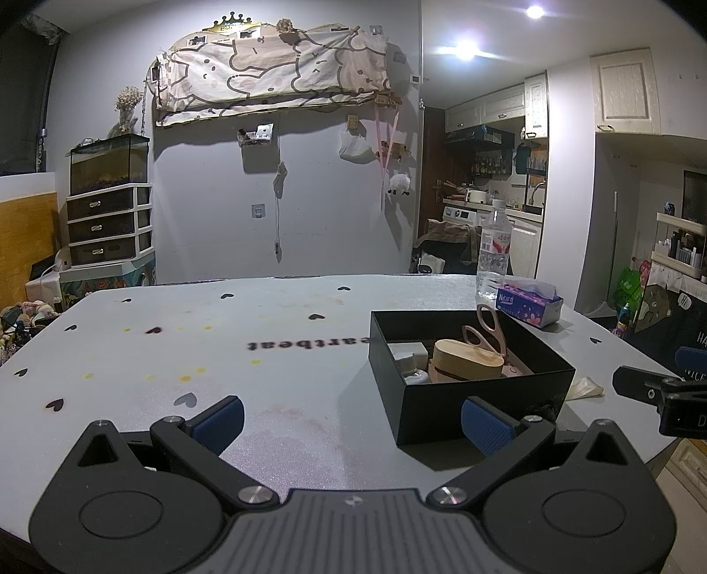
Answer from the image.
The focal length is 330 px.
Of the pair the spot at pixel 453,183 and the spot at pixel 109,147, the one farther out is the spot at pixel 453,183.
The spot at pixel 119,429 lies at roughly 0.27 meters from the camera.
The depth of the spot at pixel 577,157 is 1.39 meters.
